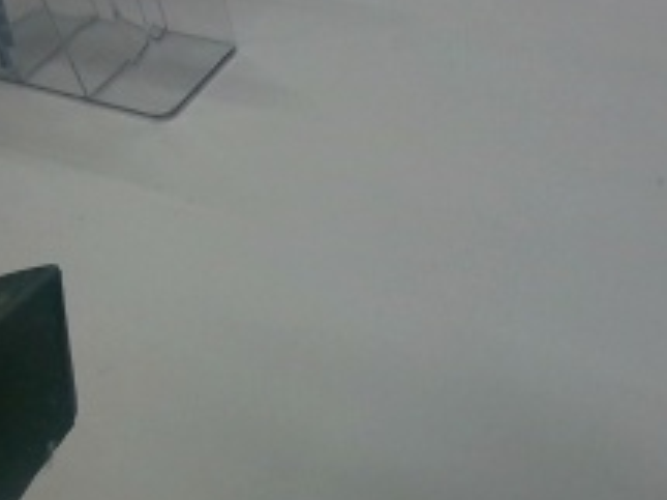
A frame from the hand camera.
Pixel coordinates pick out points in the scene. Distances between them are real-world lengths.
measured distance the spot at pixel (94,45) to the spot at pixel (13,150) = 5.4 centimeters.
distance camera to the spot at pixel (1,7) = 27.0 centimeters.
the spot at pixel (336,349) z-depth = 19.9 centimeters.
